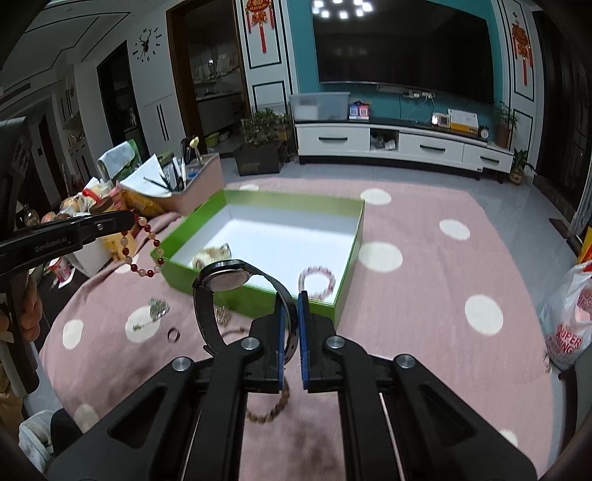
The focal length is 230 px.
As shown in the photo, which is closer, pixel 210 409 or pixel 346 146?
pixel 210 409

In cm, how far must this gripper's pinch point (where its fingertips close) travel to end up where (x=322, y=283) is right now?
18.6

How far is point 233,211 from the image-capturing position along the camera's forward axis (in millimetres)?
461

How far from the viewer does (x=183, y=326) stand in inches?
10.81

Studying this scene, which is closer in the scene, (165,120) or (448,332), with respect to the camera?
(448,332)

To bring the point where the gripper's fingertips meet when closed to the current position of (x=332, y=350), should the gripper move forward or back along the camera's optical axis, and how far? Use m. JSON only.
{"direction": "back", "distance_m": 0.059}

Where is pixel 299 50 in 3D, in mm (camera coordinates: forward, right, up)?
(1509, 59, 1695)

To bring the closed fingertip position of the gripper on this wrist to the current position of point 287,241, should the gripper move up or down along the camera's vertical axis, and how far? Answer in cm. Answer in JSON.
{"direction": "up", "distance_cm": 3.5}

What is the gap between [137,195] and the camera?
17.85 inches

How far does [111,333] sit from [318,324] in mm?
368

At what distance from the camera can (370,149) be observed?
1681mm

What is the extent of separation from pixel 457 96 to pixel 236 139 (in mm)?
3086

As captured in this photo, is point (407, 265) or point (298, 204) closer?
point (407, 265)

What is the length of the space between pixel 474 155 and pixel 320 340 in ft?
7.05

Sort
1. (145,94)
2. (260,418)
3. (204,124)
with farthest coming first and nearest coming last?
(204,124), (145,94), (260,418)

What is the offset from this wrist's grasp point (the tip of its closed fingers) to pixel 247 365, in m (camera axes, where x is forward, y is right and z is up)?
(-0.061, -0.016, -0.006)

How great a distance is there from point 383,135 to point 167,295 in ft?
6.29

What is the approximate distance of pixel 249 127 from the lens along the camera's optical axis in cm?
186.4

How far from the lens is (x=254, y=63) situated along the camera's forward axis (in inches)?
65.22

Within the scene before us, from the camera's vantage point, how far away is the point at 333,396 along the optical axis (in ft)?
0.62

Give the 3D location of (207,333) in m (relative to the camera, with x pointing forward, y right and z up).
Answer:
(0.128, -0.054, -0.059)

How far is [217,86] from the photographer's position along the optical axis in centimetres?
332.6

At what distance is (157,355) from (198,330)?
0.07 metres

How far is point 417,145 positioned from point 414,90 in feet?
1.81

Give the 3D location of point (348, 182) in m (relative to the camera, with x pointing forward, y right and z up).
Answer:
(0.550, 0.140, 0.145)

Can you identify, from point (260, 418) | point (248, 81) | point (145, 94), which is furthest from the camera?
point (145, 94)

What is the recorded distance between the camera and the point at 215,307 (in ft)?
0.97
